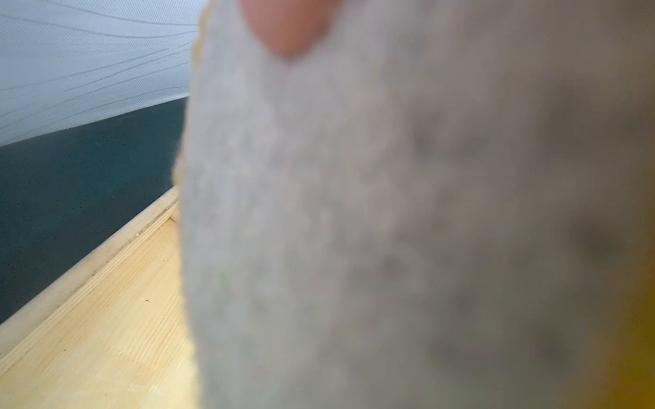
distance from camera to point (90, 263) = 238 millimeters
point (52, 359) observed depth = 224 millimeters
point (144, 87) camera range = 434 millimeters
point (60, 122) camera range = 338 millimeters
